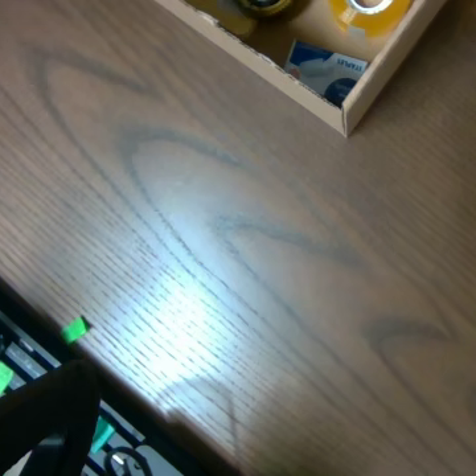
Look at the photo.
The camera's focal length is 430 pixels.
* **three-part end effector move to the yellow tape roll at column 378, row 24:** Right by 51mm, up by 81mm, forward by 239mm.
